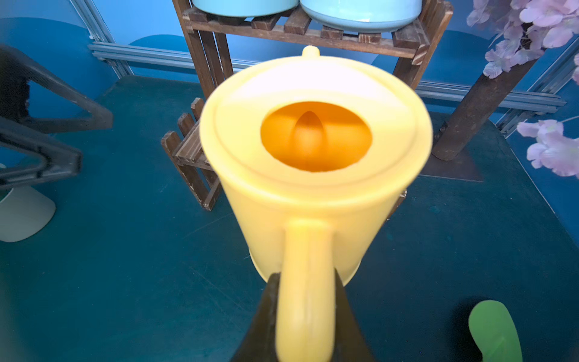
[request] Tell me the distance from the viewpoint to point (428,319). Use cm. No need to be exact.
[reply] 30 cm
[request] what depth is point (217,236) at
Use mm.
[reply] 365 mm
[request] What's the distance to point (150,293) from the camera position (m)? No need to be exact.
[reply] 0.31 m
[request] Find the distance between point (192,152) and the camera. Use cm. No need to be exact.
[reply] 27 cm
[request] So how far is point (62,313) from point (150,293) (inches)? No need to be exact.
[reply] 5 in
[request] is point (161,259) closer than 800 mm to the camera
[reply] yes
